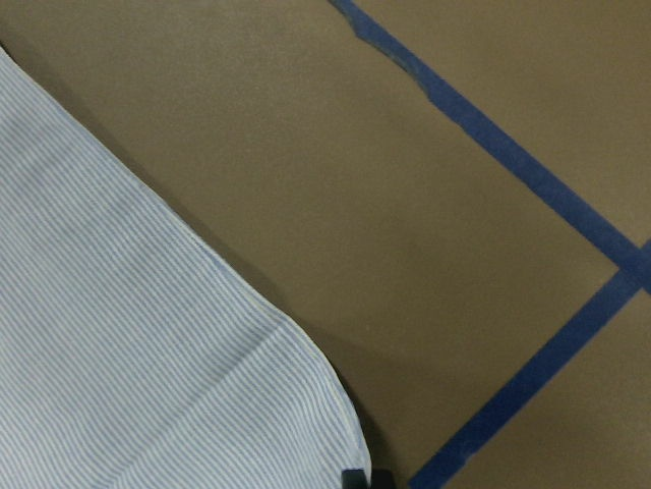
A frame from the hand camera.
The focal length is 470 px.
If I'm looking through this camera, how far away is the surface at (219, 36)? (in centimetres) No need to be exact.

21 cm

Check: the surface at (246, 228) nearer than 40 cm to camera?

Yes

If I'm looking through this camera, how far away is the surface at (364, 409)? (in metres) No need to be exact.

0.19 m

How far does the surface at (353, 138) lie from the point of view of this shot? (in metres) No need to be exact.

0.19 m

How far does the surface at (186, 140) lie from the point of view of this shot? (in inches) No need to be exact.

8 in

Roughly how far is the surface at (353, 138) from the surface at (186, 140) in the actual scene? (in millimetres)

73 mm

